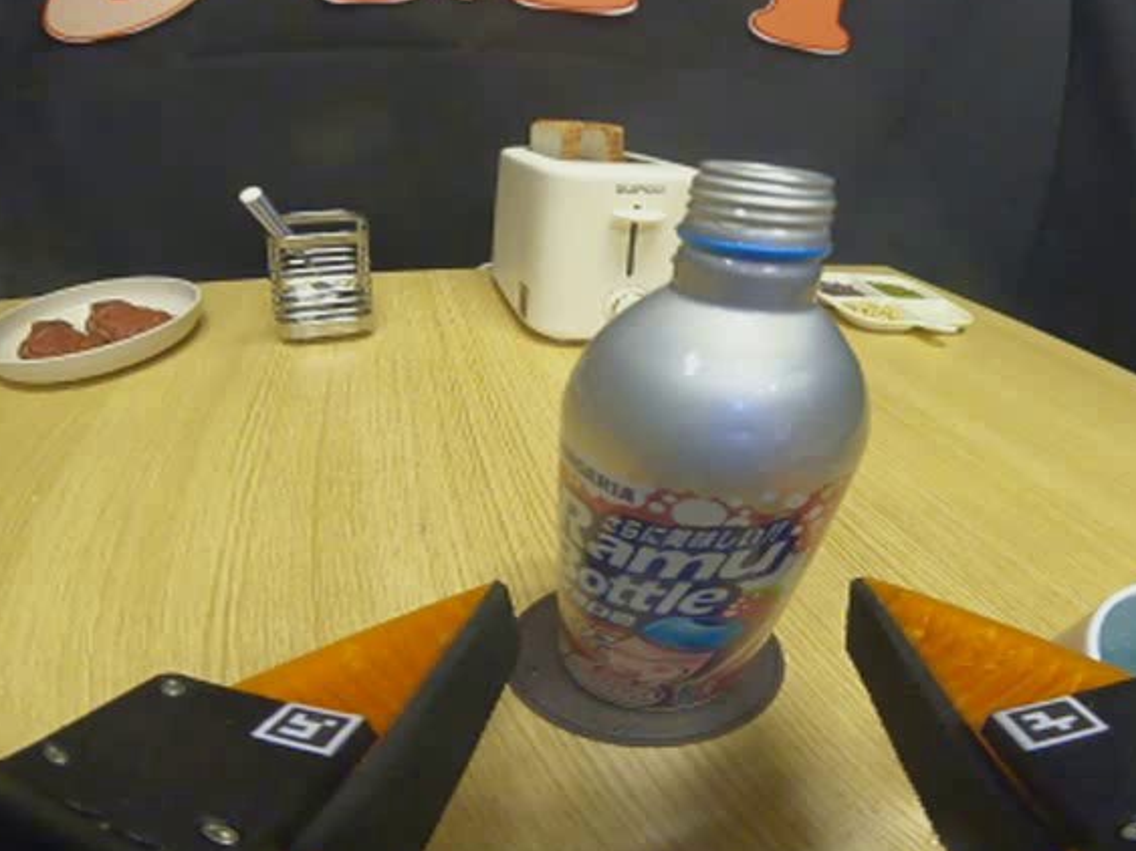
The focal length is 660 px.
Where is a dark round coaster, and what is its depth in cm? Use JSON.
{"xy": [646, 706], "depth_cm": 16.9}
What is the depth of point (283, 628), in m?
0.185
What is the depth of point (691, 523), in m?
0.123
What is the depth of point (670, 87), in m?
0.581
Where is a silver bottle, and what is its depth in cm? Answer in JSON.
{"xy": [707, 464], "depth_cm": 11.7}
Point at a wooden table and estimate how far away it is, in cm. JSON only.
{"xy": [162, 505], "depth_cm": 22.7}
